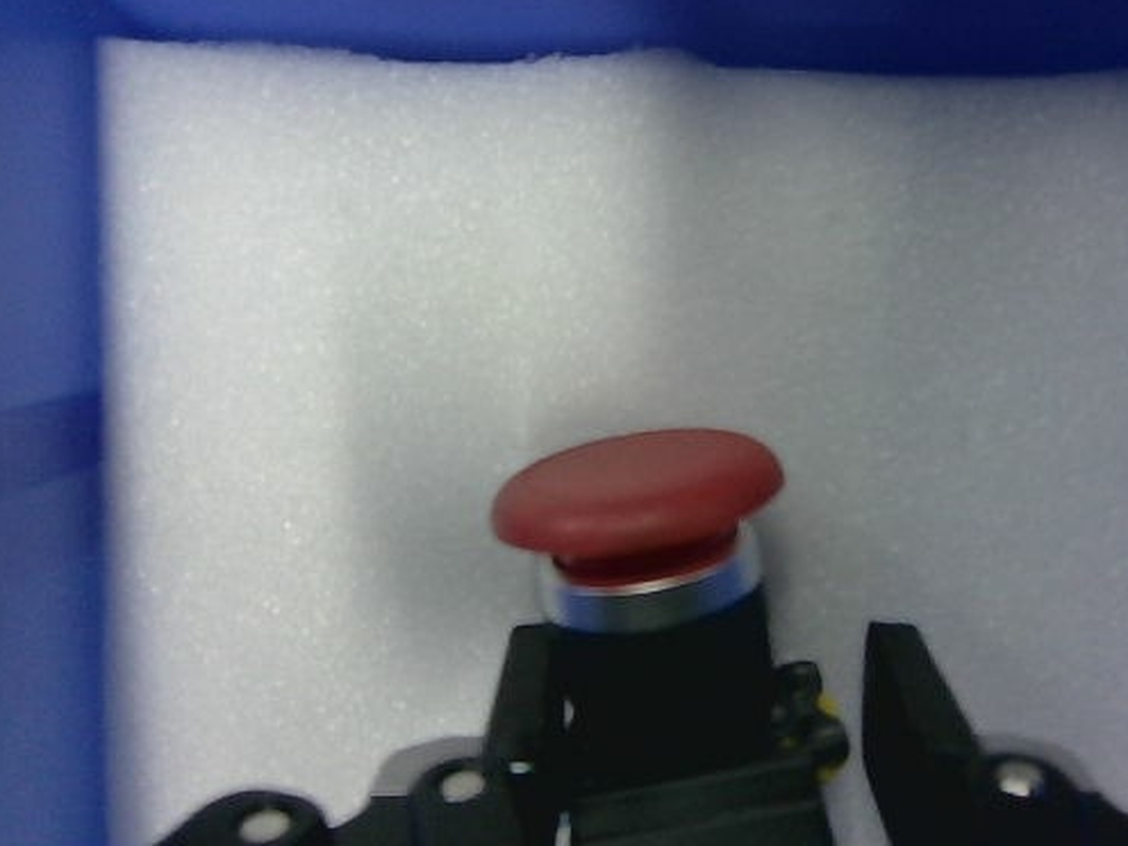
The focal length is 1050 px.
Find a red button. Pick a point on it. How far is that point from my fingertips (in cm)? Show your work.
Where the fingertips would meet: pixel (731, 682), depth ~ 16.0 cm
Red button: pixel (640, 506), depth ~ 12.0 cm
Forward = object depth - fingertip depth = 12.0 - 16.0 = -4.0 cm
Right of the fingertips ~ -1.4 cm
Down from the fingertips ~ -3.5 cm
Distance = sqrt(forward**2 + right**2 + down**2) = sqrt((-4.0)**2 + (-1.4)**2 + (-3.5)**2) = 5.5 cm
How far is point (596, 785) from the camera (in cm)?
12.3
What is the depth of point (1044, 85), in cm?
15.3
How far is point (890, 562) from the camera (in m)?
0.158
